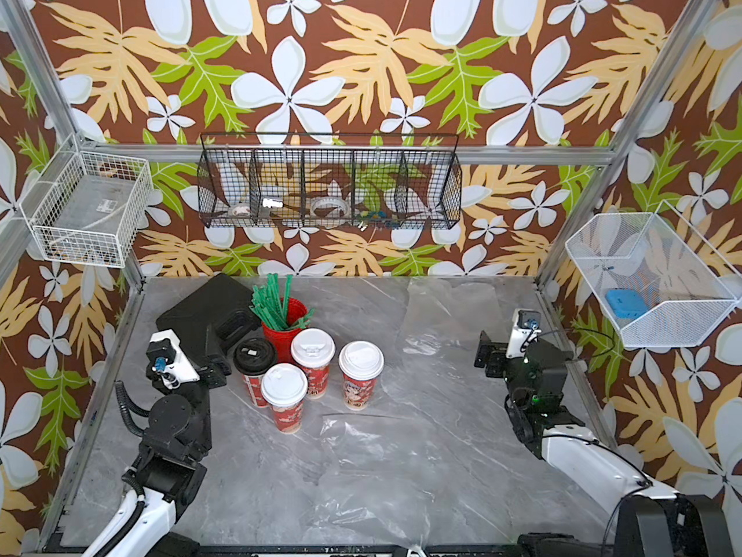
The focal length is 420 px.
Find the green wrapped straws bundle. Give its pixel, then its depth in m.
(273, 308), 0.970 m
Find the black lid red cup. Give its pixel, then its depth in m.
(252, 356), 0.849 m
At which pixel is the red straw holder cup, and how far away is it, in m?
(295, 308), 0.988 m
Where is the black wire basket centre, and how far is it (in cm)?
(362, 179), 97.7 cm
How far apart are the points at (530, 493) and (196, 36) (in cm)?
109.6
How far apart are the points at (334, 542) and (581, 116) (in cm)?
101.3
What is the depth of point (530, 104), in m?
0.880
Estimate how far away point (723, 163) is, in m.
0.701
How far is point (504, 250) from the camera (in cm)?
119.8
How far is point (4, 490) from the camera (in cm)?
73.4
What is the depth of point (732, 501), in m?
0.683
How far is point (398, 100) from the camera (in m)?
0.874
